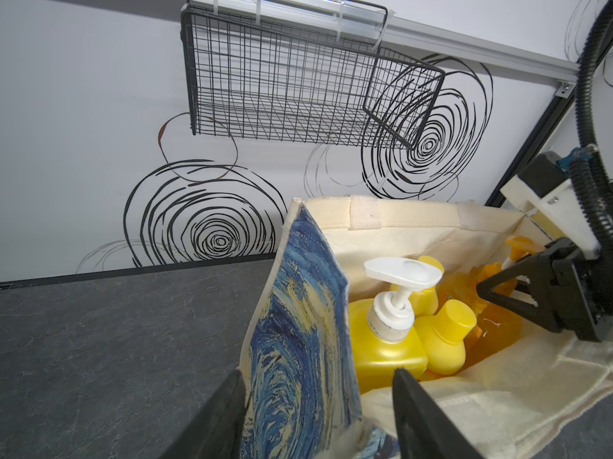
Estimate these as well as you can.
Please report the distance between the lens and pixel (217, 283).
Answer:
19.7 inches
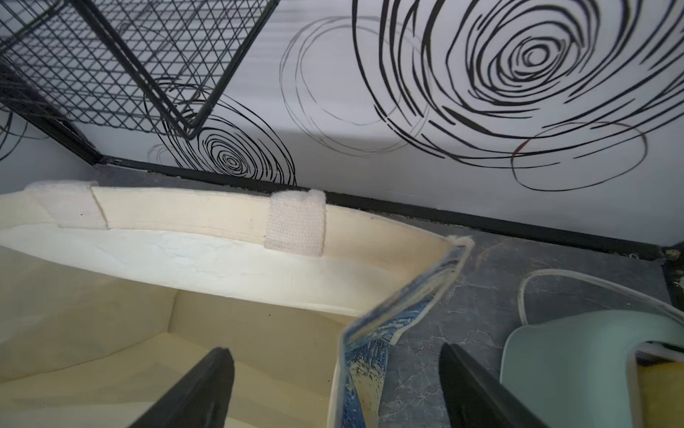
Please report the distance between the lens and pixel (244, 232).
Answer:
6.3 inches
